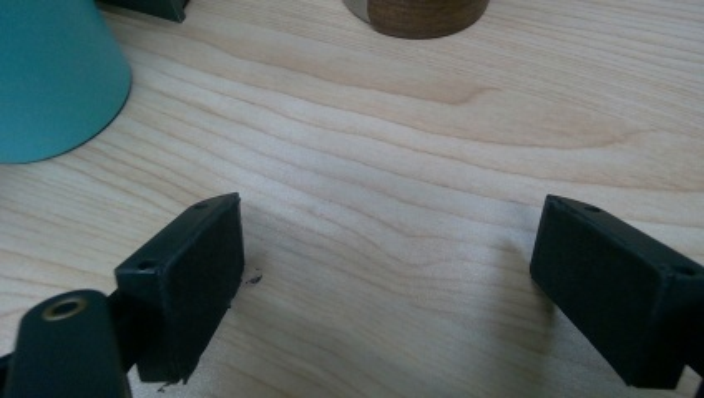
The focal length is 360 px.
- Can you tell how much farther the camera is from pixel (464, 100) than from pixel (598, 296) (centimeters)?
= 6.0
